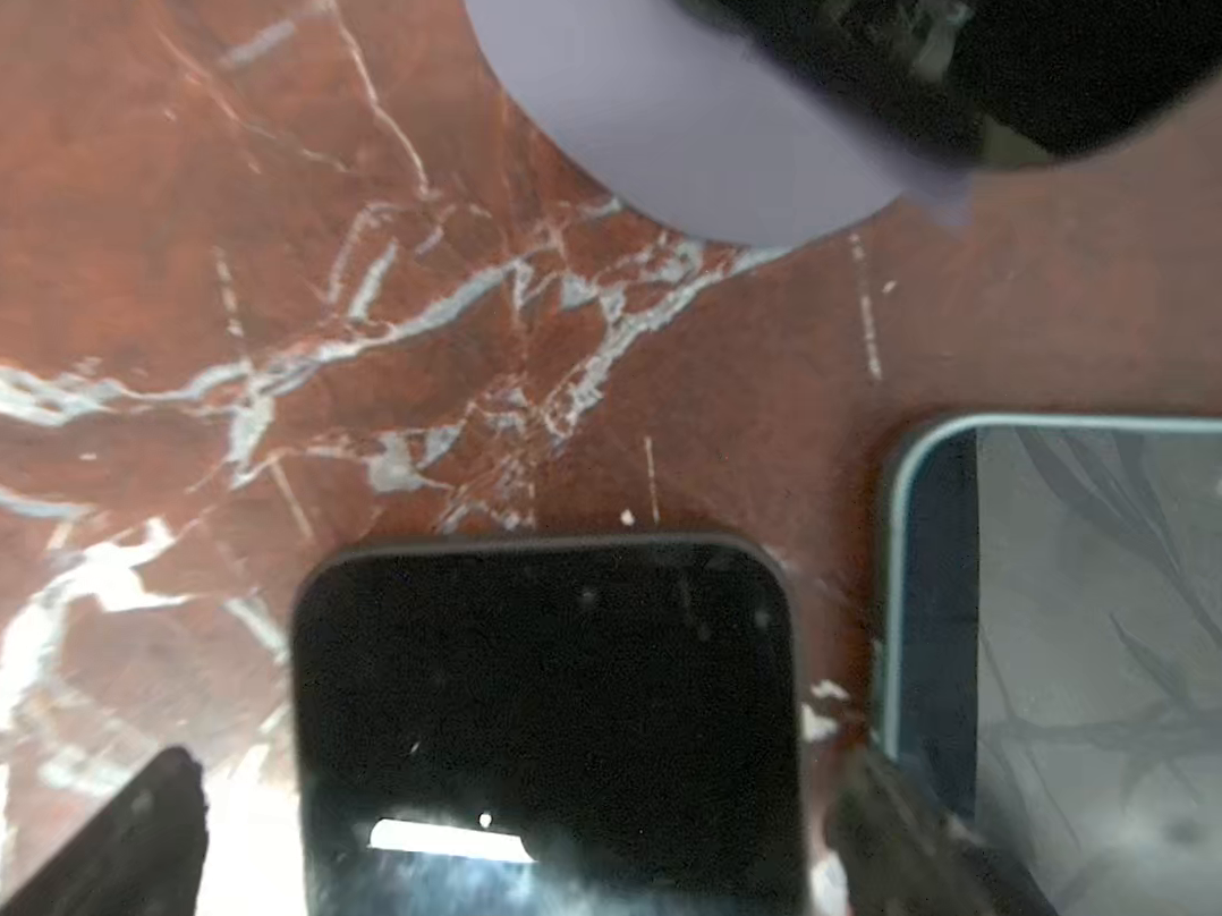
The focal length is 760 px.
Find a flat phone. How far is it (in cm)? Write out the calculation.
Pixel: (544, 664)
Opposite edges: (299, 792), (802, 775)
Apparent size = √((802 - 299)² + (792 - 775)²) = 503 px
True size ≈ 7.1 cm
Distance from the camera = focal length · true size / apparent size = 760 · 7.1 / 503 = 10.7 cm
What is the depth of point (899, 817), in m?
0.081
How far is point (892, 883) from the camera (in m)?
0.082
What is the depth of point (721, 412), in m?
0.115
